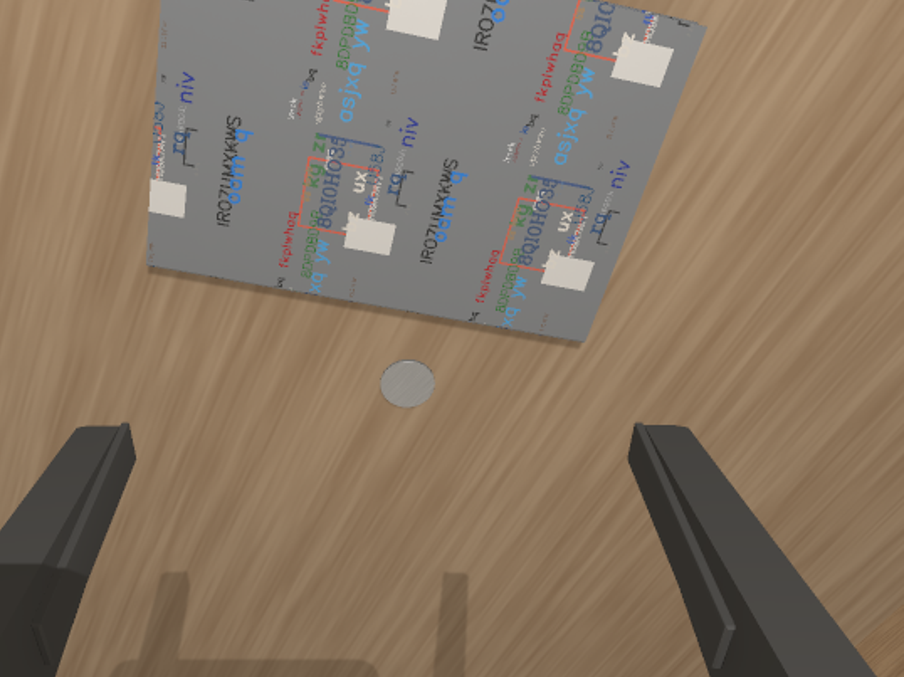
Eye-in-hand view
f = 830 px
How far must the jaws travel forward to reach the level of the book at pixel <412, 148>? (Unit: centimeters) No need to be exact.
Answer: 19 centimeters
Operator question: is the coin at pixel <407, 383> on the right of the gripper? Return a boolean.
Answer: True
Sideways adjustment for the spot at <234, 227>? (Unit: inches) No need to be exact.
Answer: Left by 2 inches
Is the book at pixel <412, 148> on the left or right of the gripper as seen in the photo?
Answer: Right
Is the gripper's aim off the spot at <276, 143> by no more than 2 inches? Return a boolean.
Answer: True
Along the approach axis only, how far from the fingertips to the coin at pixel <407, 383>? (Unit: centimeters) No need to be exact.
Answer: 20 centimeters
